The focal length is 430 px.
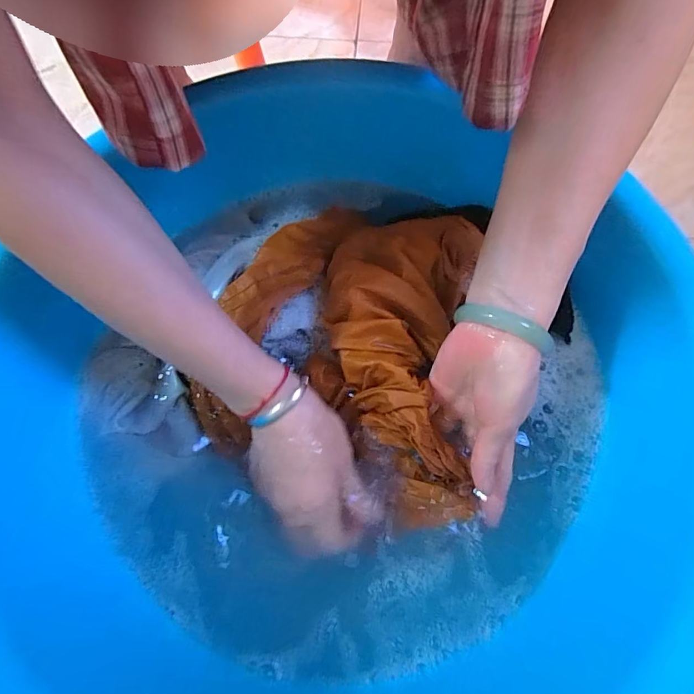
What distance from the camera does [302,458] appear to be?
30.1 centimetres

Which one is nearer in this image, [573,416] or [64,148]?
[64,148]

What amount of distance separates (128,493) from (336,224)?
0.957 feet

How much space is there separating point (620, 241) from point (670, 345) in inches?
3.41

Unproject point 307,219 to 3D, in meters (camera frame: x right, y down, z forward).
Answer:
(-0.038, -0.124, 0.416)

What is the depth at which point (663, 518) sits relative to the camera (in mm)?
259

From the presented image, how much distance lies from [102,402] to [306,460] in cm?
18.0

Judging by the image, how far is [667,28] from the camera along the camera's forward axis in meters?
0.214

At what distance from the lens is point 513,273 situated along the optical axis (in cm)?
26.9

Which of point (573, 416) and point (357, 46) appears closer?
point (573, 416)

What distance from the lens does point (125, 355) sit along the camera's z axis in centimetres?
36.1

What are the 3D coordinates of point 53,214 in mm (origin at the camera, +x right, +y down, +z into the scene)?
(-150, -68, 220)

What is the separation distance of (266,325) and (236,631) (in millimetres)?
228

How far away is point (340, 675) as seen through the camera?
11.74 inches

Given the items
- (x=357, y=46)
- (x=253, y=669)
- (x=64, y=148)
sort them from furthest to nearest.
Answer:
1. (x=357, y=46)
2. (x=253, y=669)
3. (x=64, y=148)

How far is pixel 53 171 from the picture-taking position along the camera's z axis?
0.722 feet

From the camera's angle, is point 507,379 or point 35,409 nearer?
point 507,379

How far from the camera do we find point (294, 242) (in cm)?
40.3

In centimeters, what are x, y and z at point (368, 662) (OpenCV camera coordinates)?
(1.5, 21.9, 30.1)

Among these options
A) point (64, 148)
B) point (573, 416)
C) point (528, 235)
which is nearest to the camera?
point (64, 148)

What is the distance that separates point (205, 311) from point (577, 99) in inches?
9.81

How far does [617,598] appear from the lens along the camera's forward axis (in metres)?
0.259
